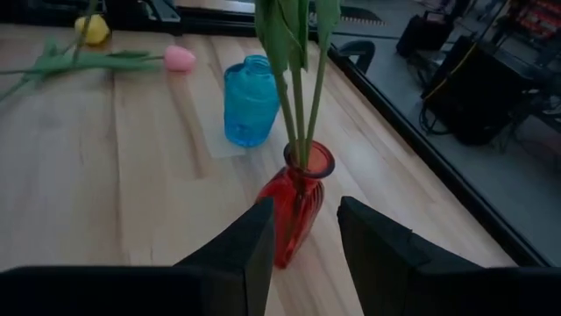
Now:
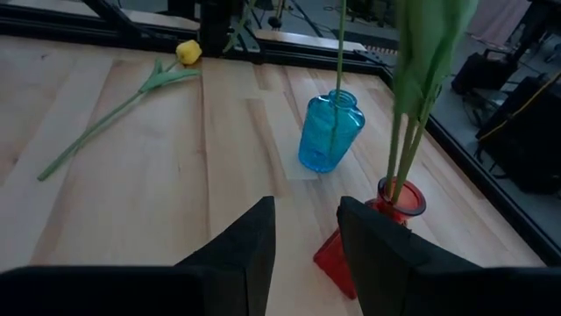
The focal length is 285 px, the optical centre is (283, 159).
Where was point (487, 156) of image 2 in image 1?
[431, 114]
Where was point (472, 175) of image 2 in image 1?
[404, 134]
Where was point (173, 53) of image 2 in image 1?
[72, 28]
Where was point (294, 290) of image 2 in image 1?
hidden
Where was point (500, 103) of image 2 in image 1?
[440, 62]
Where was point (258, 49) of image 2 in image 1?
[178, 18]
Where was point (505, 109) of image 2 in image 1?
[444, 68]
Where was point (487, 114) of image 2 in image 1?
[430, 74]
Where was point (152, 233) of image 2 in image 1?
[46, 237]
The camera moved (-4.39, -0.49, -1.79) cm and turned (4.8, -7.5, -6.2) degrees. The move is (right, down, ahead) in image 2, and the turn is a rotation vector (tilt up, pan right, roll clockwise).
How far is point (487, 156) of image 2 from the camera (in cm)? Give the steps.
In image 1: (431, 114)
Lens distortion: small
With the camera's turn undone = (431, 114) rotated by (-4.8, 7.5, 6.2) degrees = (484, 155)
Parallax in x = 484 − 487 = -3 px, too small to triangulate
Depth ≈ 204.7 cm
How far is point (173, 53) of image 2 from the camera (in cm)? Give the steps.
In image 1: (72, 28)
Lens distortion: small
With the camera's turn undone = (72, 28) rotated by (-4.8, 7.5, 6.2) degrees = (143, 47)
Parallax in x = 143 − 173 = -30 px
Pixels from centre = 143 − 283 = -140 px
Depth = (focal length × move right − pixels from centre × move ahead) ÷ parallax = (285 × (-4.39) − (-140) × (-1.79)) ÷ (-30) = (-1251.15 − 250.6) ÷ (-30) = -1501.75 ÷ (-30) = 50.1 cm
